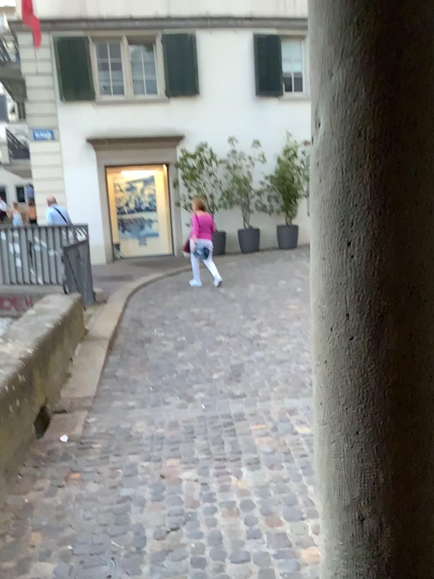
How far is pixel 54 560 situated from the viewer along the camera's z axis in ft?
9.15

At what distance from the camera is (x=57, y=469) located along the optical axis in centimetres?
386

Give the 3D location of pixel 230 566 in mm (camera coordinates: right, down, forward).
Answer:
(57, 1151, 2633)

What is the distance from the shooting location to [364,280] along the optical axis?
1.36m

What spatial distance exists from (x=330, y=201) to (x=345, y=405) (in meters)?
0.45

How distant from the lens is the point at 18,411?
4.13 m

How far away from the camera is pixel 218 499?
3.28 meters

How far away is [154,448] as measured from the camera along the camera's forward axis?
4090 millimetres

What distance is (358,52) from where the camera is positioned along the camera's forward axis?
1.31m

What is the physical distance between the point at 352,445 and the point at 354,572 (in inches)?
12.0

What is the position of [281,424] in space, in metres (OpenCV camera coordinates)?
(0.43, 0.89, 4.26)

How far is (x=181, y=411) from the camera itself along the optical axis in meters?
4.68

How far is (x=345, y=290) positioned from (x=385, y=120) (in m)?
0.35

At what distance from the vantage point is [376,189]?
1329mm

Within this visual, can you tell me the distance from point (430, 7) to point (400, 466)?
0.93 m

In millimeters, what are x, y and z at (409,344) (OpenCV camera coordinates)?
(401, 115, 1345)
